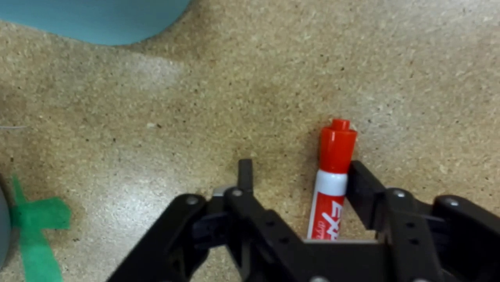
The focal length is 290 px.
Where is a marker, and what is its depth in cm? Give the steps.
Position in the image: (337, 140)
Endpoints: (316, 177), (346, 182)
Apparent size = √((346 - 316)² + (182 - 177)²) = 30 px
Physical size ≈ 1.6 cm
Depth = focal length × physical size / apparent size = 290 × 1.6 / 30 = 15.5 cm
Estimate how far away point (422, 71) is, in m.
0.155
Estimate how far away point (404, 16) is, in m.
0.148
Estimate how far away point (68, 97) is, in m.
0.154
